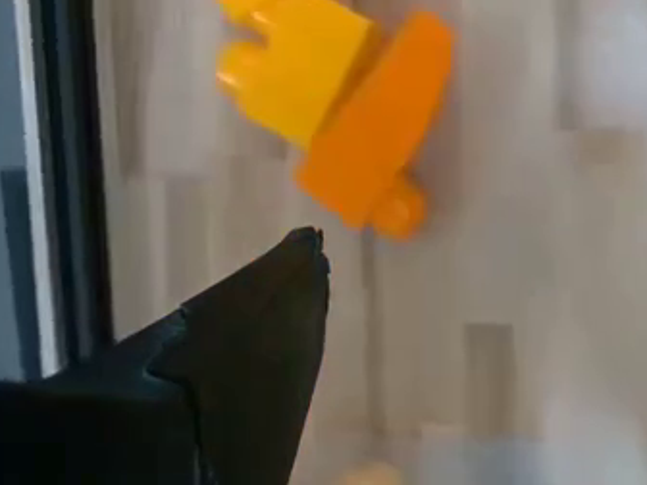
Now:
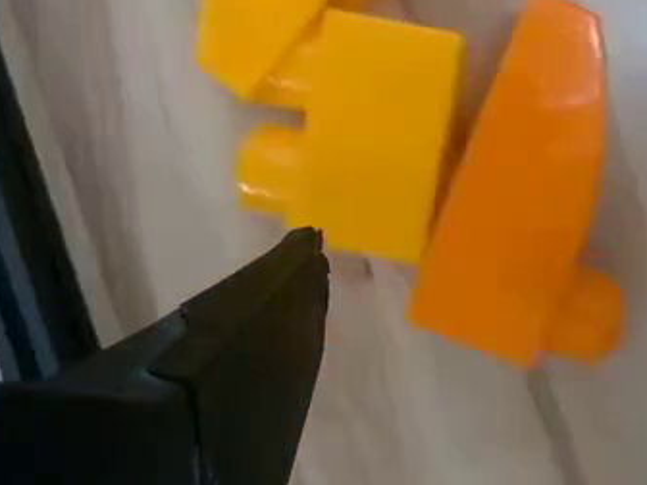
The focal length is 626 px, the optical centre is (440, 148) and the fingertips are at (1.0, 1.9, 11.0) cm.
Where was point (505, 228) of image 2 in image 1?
[363, 142]
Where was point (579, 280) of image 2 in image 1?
[400, 186]
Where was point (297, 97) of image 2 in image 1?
[266, 28]
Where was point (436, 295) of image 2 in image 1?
[314, 171]
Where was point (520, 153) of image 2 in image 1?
[384, 101]
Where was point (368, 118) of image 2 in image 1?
[303, 54]
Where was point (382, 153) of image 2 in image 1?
[305, 77]
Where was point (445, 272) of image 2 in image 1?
[322, 157]
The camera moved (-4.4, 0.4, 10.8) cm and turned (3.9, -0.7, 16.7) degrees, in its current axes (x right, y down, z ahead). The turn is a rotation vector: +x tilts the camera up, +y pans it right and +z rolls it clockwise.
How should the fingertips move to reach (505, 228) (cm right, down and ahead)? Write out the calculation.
In image 1: (363, 142)
Lens distortion: small
Without the rotation = (363, 142) rotated by (-3.9, 0.7, -16.7) degrees = (378, 205)
Disparity in x = 378 - 505 = -127 px
Pixels from centre = 378 - 440 = -62 px
Depth = (focal length × move right - pixels from centre × move ahead) / disparity = (626 × (-4.4) - (-62) × 10.8) / (-127) = (-2754.4 - (-669.6)) / (-127) = -2084.8 / (-127) = 16.4 cm
Right of the camera = (x - centre x) × depth / focal length = (505 - 440) × 16.4 / 626 = 1.7 cm
Down from the camera = (y - centre y) × depth / focal length = (228 - 148) × 16.4 / 626 = 2.1 cm
Offset = (right, down, depth) - fingertips = (1.7, 2.1, 16.4) - (1.0, 1.9, 11.0) = (0.7, 0.2, 5.4) cm
Between the fingers? no
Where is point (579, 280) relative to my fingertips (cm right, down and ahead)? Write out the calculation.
In image 1: (400, 186)
Lens distortion: small
Without the rotation = (400, 186) rotated by (-3.9, 0.7, -16.7) degrees = (426, 237)
Disparity in x = 426 - 579 = -153 px
Pixels from centre = 426 - 440 = -14 px
Depth = (focal length × move right - pixels from centre × move ahead) / disparity = (626 × (-4.4) - (-14) × 10.8) / (-153) = (-2754.4 - (-151.2)) / (-153) = -2603.2 / (-153) = 17.0 cm
Right of the camera = (x - centre x) × depth / focal length = (579 - 440) × 17.0 / 626 = 3.8 cm
Down from the camera = (y - centre y) × depth / focal length = (280 - 148) × 17.0 / 626 = 3.6 cm
Offset = (right, down, depth) - fingertips = (3.8, 3.6, 17.0) - (1.0, 1.9, 11.0) = (2.8, 1.7, 6.0) cm
Between the fingers? no
